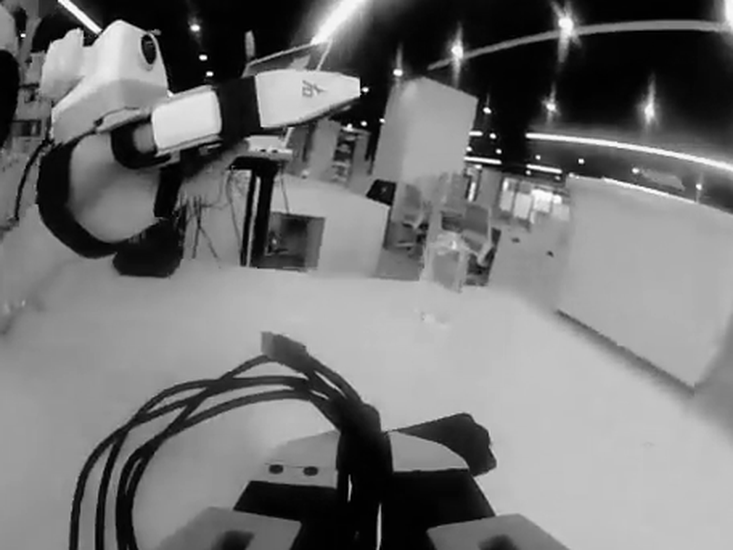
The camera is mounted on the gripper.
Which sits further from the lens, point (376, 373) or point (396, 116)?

Point (396, 116) is farther.

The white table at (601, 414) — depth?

Maybe 11.0 in.

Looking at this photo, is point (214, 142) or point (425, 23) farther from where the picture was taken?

That's point (425, 23).

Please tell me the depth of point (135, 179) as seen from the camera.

I'd say 6.0 in.

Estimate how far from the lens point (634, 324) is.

I'd say 17.4 in.

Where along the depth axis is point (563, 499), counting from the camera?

About 6.7 in from the camera.

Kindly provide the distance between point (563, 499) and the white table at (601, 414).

Straight line: 6.3 in.

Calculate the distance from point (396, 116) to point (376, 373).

I get 195.1 in.

